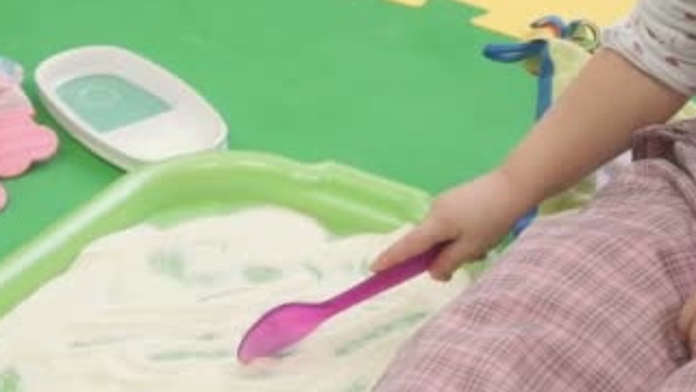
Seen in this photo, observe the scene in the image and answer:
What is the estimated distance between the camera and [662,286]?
0.77 meters

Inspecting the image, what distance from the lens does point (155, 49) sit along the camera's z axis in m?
1.33

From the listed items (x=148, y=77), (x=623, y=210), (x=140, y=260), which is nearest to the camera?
(x=623, y=210)

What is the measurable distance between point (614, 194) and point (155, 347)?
312mm

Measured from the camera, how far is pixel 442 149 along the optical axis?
1190 millimetres

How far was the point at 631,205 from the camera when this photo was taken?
823 mm

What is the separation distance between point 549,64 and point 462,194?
230mm

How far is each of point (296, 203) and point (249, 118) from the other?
0.17 m

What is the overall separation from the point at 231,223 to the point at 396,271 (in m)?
0.21

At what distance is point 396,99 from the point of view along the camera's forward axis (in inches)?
49.3

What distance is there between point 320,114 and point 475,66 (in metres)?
0.16

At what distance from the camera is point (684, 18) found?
0.86m

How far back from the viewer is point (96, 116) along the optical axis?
1.21 metres

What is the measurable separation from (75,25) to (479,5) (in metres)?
0.38

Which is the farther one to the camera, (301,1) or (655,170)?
(301,1)

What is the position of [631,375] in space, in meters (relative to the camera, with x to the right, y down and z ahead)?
(0.15, 0.09, 0.73)

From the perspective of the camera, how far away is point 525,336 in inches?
28.6

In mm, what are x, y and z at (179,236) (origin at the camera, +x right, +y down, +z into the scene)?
(-122, 29, 1048)

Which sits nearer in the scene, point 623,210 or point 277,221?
point 623,210

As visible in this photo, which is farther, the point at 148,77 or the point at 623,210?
the point at 148,77

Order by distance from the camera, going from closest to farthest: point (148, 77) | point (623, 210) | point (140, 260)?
1. point (623, 210)
2. point (140, 260)
3. point (148, 77)

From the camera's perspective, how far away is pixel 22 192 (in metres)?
1.13

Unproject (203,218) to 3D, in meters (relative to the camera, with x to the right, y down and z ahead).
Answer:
(-0.11, 0.02, 1.07)
